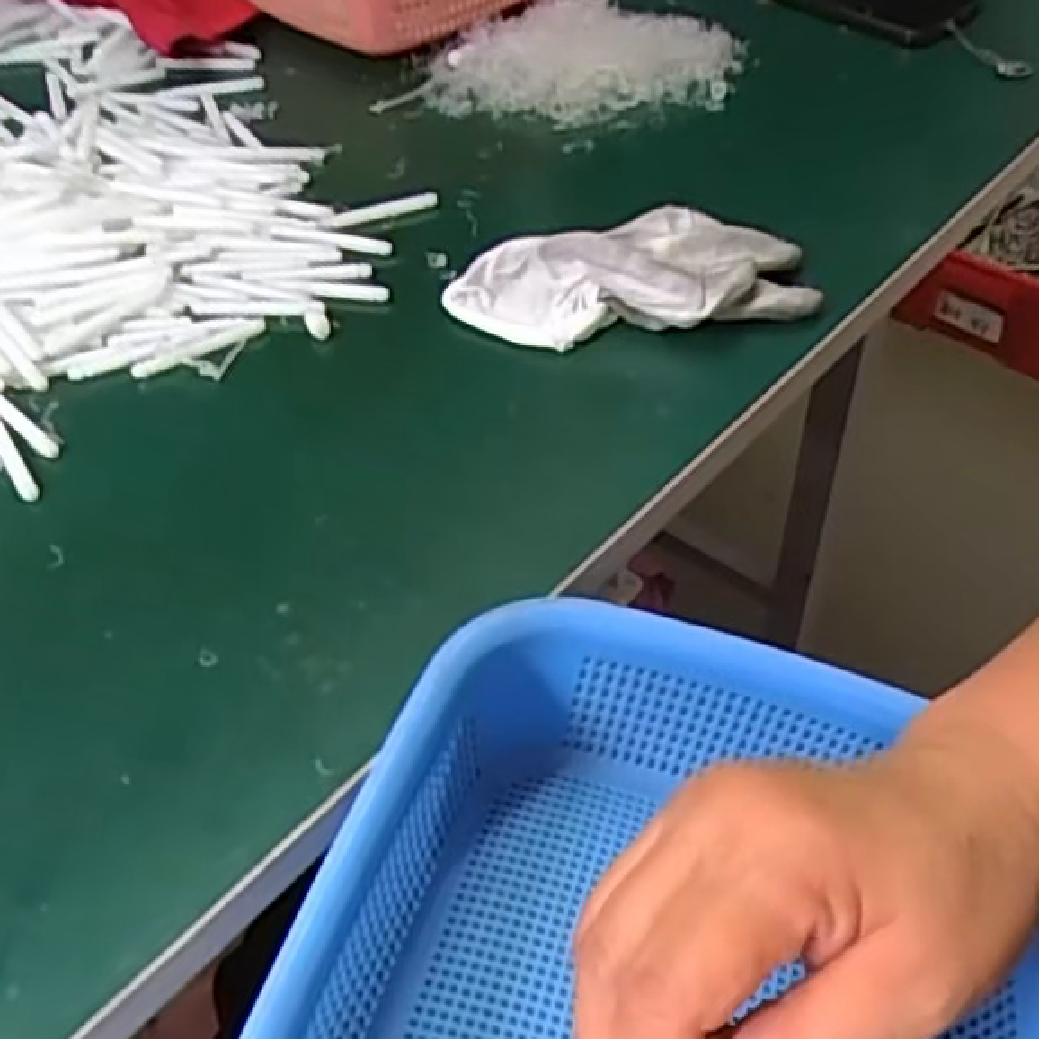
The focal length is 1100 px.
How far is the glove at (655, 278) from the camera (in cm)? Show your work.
Endpoints: (441, 303), (801, 253)
Real size ≈ 15.7 cm
Size in pixels = sqrt((801 - 441)^2 + (303 - 253)^2) = 363 px
Distance = focal length * real size / size in pixels = 1100 * 15.7 / 363 = 47.6 cm
